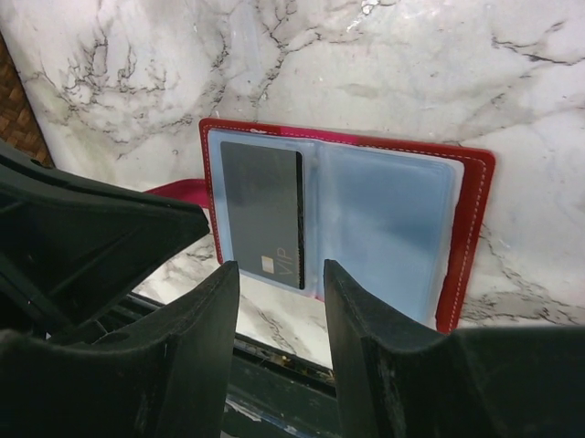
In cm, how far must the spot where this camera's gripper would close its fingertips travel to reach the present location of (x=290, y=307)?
10.3

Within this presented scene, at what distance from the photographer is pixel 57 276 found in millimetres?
156

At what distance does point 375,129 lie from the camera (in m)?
0.163

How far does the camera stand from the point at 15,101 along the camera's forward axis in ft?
1.010

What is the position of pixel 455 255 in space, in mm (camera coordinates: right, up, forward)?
(74, -16, 164)

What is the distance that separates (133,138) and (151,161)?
2.1 centimetres

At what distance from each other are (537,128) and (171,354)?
0.142 m

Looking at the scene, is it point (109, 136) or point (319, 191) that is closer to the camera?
point (319, 191)

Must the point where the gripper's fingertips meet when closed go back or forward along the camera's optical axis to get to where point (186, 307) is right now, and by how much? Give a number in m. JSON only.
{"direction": "back", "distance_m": 0.055}

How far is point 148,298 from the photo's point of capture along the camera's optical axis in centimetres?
35.0

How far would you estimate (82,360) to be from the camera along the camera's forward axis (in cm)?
4.2

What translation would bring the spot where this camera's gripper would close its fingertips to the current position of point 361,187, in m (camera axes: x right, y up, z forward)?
(0.037, 0.035, 0.018)

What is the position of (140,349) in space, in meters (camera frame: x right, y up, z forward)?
(-0.026, -0.022, 0.061)

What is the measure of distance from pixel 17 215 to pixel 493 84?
7.51 inches

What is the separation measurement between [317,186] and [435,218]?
0.058 metres

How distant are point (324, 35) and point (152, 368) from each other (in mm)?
151

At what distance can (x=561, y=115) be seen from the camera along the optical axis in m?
0.125

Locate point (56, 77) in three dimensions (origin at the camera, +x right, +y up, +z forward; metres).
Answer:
(-0.189, 0.114, 0.281)

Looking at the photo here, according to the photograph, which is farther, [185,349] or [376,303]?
[376,303]

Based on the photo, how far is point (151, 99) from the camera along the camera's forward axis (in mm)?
233

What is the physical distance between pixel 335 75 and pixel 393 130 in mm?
37

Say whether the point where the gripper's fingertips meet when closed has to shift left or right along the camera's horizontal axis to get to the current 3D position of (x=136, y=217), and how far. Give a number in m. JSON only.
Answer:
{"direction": "left", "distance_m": 0.070}

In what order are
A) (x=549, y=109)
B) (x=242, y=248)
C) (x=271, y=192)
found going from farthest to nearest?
(x=242, y=248) > (x=271, y=192) > (x=549, y=109)

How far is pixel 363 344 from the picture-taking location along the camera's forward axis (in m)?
0.064

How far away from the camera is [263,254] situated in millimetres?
222

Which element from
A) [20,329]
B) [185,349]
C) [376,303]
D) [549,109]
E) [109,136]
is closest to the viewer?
[185,349]

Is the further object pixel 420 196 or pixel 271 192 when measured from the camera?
pixel 271 192
